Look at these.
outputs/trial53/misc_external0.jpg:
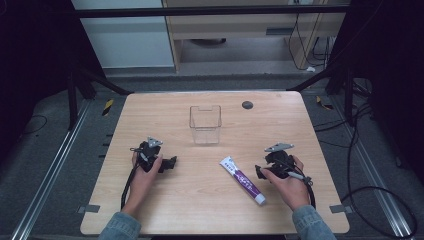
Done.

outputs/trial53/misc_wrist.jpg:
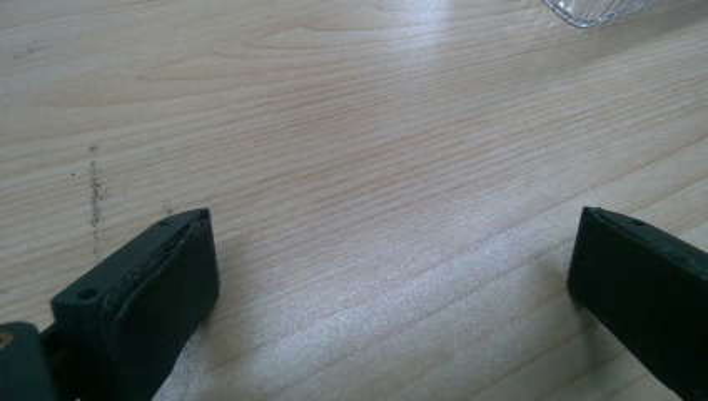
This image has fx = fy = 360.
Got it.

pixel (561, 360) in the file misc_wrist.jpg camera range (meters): 0.092
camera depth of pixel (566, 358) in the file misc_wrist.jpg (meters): 0.092
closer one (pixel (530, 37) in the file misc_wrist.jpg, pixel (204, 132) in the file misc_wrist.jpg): pixel (204, 132) in the file misc_wrist.jpg
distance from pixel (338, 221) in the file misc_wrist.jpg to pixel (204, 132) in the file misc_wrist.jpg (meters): 0.055
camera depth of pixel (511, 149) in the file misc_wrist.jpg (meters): 0.120
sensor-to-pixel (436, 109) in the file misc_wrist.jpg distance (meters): 0.127
